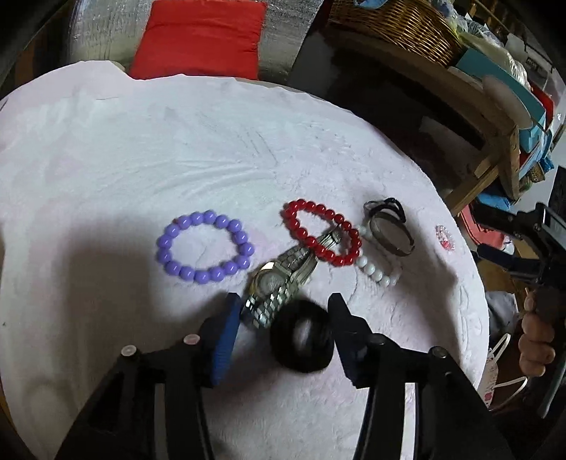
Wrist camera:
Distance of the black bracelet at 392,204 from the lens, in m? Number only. 0.251
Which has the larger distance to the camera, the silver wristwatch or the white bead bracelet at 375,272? white bead bracelet
